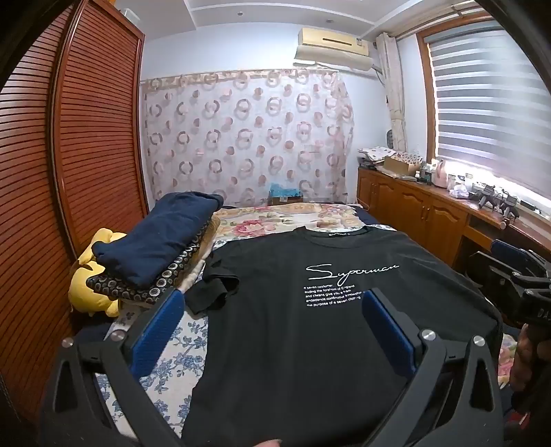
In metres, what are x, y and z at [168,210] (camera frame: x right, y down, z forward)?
(-0.221, -0.039, 0.406)

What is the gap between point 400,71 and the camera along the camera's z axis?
1.488m

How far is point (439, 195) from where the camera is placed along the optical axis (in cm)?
114.8

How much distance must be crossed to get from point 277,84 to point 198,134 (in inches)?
38.43

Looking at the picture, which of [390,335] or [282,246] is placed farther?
[282,246]

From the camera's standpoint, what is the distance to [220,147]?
2022 mm

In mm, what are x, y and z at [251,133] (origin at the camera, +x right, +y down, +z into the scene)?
(-228, -982, 2016)

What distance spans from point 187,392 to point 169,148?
7.427 ft

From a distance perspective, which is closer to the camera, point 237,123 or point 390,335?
point 390,335

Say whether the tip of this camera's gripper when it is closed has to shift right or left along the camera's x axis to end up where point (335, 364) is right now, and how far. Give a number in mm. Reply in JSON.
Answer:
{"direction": "right", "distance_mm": 71}

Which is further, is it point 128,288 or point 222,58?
point 222,58

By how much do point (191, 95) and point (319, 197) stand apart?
1.802m

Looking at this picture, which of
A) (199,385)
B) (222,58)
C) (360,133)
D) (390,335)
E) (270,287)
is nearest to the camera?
(390,335)

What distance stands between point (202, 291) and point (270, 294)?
106 mm

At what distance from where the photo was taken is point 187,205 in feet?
1.349

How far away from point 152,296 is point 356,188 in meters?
2.506

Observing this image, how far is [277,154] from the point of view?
2139 millimetres

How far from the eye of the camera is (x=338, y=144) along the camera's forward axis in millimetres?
2127

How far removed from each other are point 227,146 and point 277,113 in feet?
2.060

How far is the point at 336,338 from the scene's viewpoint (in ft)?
0.774

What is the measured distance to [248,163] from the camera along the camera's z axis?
2133 millimetres

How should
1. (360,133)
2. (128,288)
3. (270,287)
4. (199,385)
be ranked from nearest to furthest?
(199,385)
(128,288)
(270,287)
(360,133)

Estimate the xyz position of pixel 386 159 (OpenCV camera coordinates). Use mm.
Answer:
(1114, -682, 1780)

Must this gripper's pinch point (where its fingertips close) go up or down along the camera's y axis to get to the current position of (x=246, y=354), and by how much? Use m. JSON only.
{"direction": "down", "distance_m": 0.116}

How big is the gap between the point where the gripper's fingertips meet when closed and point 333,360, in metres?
0.154

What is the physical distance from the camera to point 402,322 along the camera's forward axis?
0.233 feet

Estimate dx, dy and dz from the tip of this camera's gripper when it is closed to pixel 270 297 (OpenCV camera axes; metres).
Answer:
(-0.005, 0.072, 0.184)
